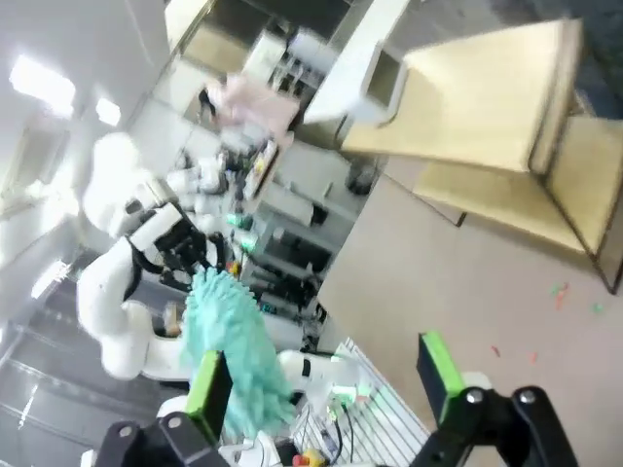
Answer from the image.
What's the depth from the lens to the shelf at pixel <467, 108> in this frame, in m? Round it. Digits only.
0.3
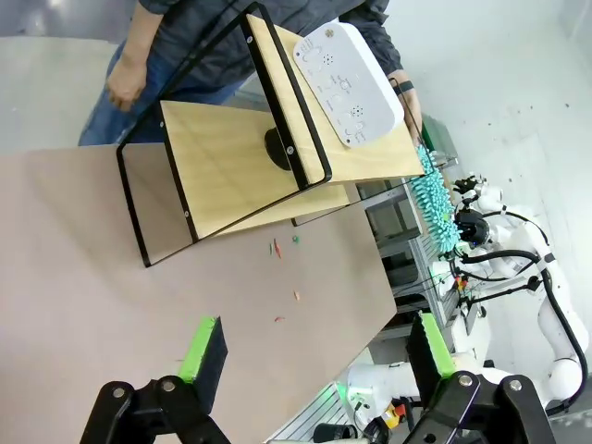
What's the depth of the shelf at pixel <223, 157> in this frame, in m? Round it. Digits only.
0.5
